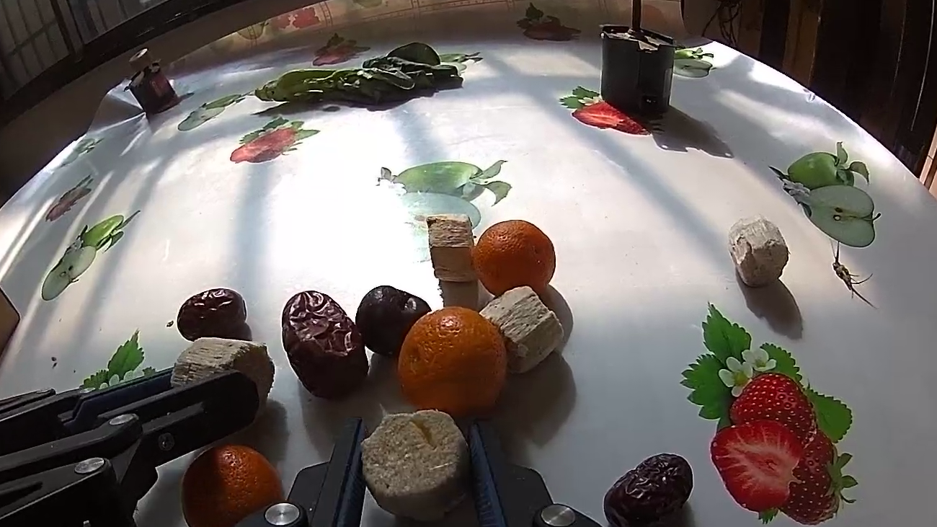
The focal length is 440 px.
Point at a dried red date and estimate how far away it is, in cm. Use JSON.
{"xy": [321, 339], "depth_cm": 14.0}
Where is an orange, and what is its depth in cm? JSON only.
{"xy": [450, 368], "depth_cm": 12.0}
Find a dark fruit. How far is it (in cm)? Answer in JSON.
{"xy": [658, 485], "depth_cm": 9.9}
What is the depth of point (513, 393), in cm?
14.3
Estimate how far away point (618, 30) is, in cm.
26.7
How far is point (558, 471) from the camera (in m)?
0.122
